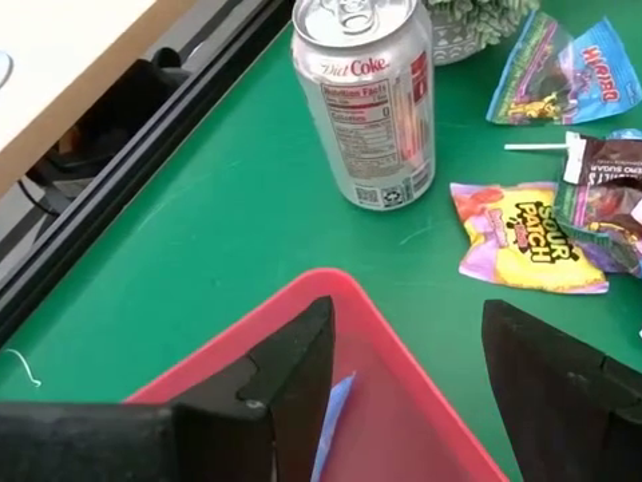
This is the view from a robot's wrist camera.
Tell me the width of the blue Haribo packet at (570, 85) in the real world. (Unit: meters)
approximately 0.080 m

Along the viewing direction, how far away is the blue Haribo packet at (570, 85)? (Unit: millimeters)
approximately 285 mm

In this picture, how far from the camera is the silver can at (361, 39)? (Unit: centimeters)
approximately 17.5 cm

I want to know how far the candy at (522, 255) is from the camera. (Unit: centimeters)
approximately 23.2 cm

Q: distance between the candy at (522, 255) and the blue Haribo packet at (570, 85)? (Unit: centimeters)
approximately 13.4 cm

